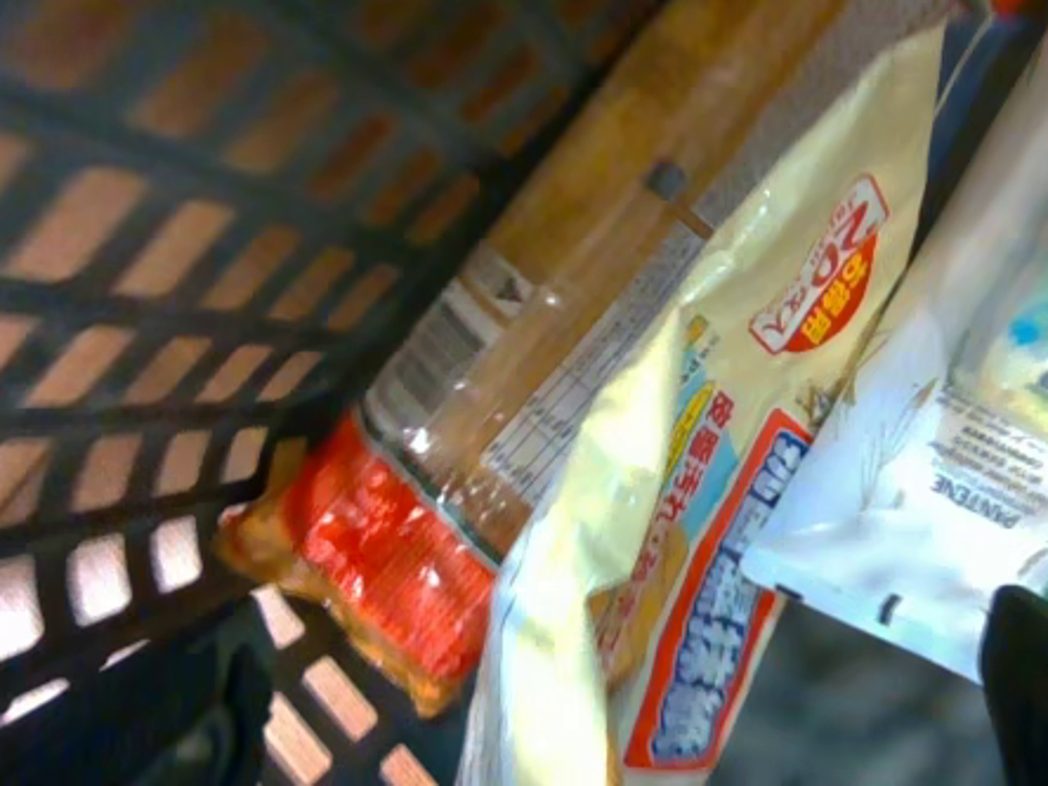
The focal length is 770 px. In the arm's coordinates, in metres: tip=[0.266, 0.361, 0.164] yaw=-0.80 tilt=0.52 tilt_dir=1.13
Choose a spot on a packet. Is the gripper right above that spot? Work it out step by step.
Packet: at (706, 411)
Going straight down, the gripper lands at: (692, 532)
Offset right in the image ≈ 0.003 m
Offset up in the image ≈ 0.026 m
Image right, in the arm's axes = (cos(yaw), sin(yaw)) = (cos(-0.80), sin(-0.80)) = (0.697, -0.717)
Image up, in the arm's axes = (-sin(yaw), cos(yaw)) = (0.717, 0.697)
Move = offset right · image right + offset up · image up = 0.003 · (0.697, -0.717) + 0.026 · (0.717, 0.697) = (0.021, 0.016) m
New position = tip + move = (0.266, 0.361) + (0.021, 0.016) = (0.287, 0.377) m
Length of the move = √(0.021² + 0.016²) = 0.026 m
Lined up (within 0.02 m)? 0.026 ≥ 0.02, so no
